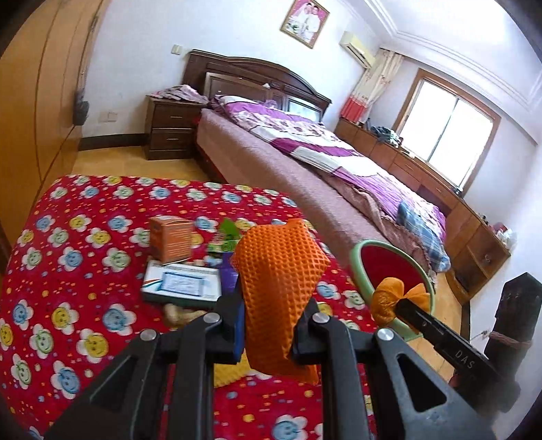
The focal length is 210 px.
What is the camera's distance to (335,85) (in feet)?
8.55

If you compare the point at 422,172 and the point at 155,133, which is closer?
the point at 155,133

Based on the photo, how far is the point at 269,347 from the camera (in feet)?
0.25

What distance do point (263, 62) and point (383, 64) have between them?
2269mm

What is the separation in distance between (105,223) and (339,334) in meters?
0.34

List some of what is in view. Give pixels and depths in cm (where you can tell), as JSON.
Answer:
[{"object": "bed", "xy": [306, 151], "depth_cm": 116.6}, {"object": "green wrapper", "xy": [228, 233], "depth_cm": 32.3}, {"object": "red flowered cloth", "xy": [82, 244]}, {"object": "orange box", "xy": [170, 242], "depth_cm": 22.8}]

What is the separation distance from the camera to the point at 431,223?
3.970 feet

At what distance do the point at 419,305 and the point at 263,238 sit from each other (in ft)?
0.57

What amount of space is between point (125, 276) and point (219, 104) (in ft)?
5.62

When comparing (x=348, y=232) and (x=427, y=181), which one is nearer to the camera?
(x=348, y=232)

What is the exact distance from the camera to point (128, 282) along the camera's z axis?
0.670 feet

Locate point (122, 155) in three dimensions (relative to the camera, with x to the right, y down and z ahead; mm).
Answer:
(-1259, -561, 1419)

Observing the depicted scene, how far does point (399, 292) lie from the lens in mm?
175

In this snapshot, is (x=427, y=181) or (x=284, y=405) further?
(x=427, y=181)

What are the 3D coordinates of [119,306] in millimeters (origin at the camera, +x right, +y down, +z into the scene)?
(-169, 95, 176)

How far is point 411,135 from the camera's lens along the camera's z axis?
273.2 centimetres

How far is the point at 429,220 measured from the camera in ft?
4.04

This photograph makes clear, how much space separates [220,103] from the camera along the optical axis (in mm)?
1528
